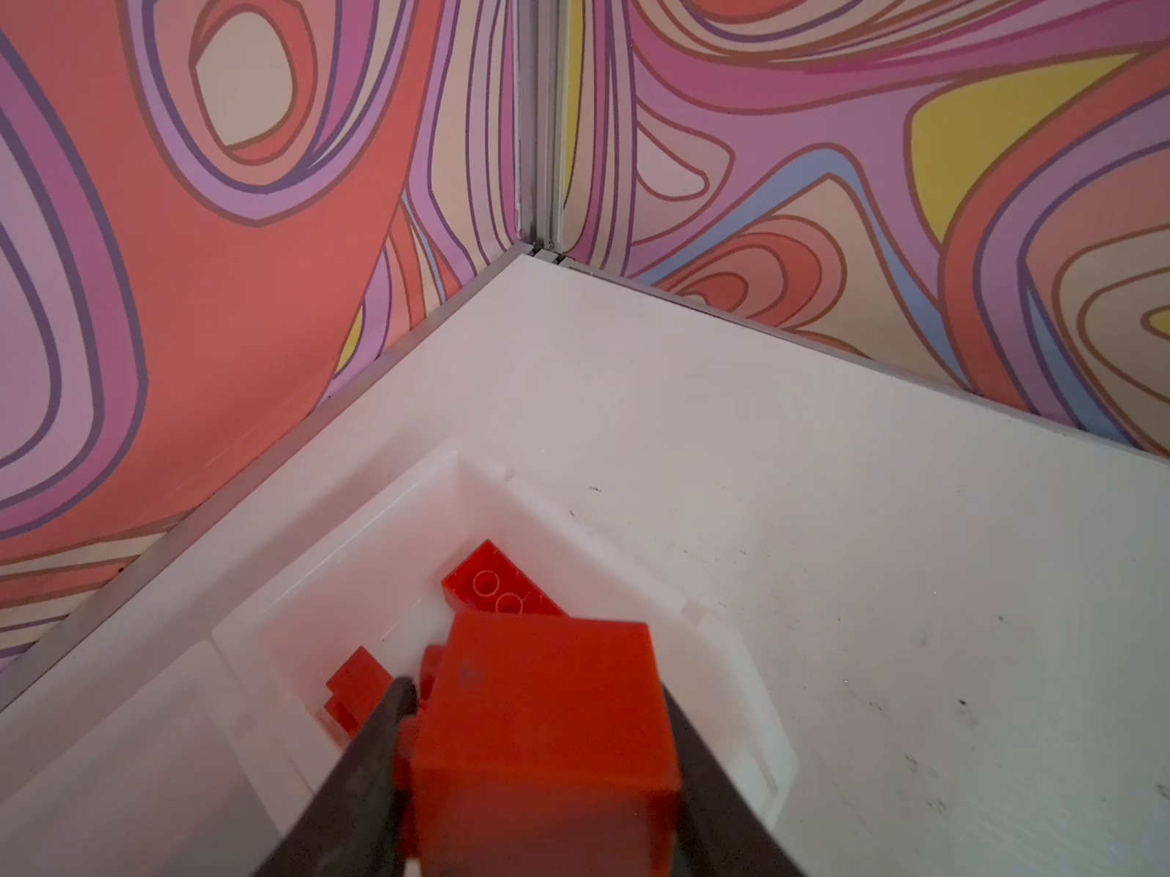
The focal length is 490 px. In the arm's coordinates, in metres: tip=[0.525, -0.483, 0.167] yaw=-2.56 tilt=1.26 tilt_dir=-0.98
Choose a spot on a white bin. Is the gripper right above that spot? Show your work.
White bin: at (398, 561)
Where the gripper would land: (523, 846)
Offset right in the picture ≈ -0.056 m
Offset up in the picture ≈ 0.090 m
Picture right, in the arm's axes = (cos(yaw), sin(yaw)) = (cos(-2.56), sin(-2.56)) = (-0.836, -0.549)
Picture up, in the arm's axes = (-sin(yaw), cos(yaw)) = (0.549, -0.836)
Move = offset right × picture right + offset up × picture up = -0.056 × (-0.836, -0.549) + 0.090 × (0.549, -0.836) = (0.096, -0.044) m
Target = tip + move = (0.525, -0.483) + (0.096, -0.044) = (0.621, -0.527) m
Length of the move = √(0.096² + (-0.044)²) = 0.106 m
Lined up (within 0.02 m)? 0.106 ≥ 0.02, so no
